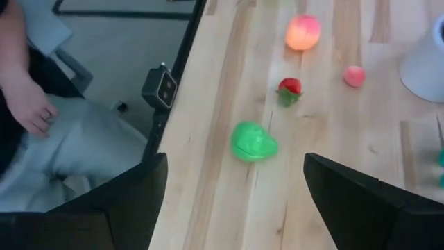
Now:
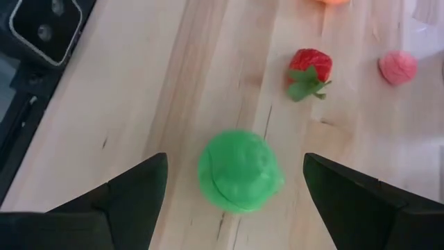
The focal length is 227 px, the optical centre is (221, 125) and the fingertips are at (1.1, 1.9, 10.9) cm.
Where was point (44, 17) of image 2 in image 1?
[165, 89]
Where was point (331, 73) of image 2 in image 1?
[302, 88]
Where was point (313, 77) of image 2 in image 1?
[288, 92]
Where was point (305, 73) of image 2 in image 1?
[283, 91]
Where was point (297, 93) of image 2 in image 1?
[285, 102]
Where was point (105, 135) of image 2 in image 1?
[189, 135]
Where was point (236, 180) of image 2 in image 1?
[246, 141]
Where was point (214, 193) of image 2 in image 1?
[238, 149]
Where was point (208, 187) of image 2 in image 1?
[234, 148]
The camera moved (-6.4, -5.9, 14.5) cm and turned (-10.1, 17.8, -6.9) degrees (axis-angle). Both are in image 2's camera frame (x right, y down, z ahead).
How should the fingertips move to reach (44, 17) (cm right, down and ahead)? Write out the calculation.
Same point in image 1: (165, 89)
Lens distortion: too large to triangulate
Estimated depth ≈ 12.9 cm
Right of the camera ≈ -10.2 cm
Down from the camera ≈ -6.2 cm
Offset = (right, down, depth) - fingertips = (-10.2, -6.2, 12.9) - (1.1, 1.9, 10.9) = (-11.3, -8.1, 2.0) cm
Between the fingers? no
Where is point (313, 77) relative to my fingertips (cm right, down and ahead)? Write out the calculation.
Same point in image 1: (288, 92)
Lens distortion: small
With the camera's turn undone = (288, 92) rotated by (10.1, -17.8, 6.9) degrees = (223, 56)
Shift in x = 223 - 313 = -90 px
Pixels from centre = 223 - 221 = 2 px
Depth = (focal length * move right - pixels from centre * move ahead) / shift = (227 * (-6.4) - 2 * 14.5) / (-90) = (-1452.8 - 29) / (-90) = -1481.8 / (-90) = 16.5 cm
Right of the camera = (x - centre x) * depth / focal length = (313 - 221) * 16.5 / 227 = 6.7 cm
Down from the camera = (y - centre y) * depth / focal length = (77 - 125) * 16.5 / 227 = -3.5 cm
Offset = (right, down, depth) - fingertips = (6.7, -3.5, 16.5) - (1.1, 1.9, 10.9) = (5.6, -5.4, 5.6) cm
Between the fingers? no
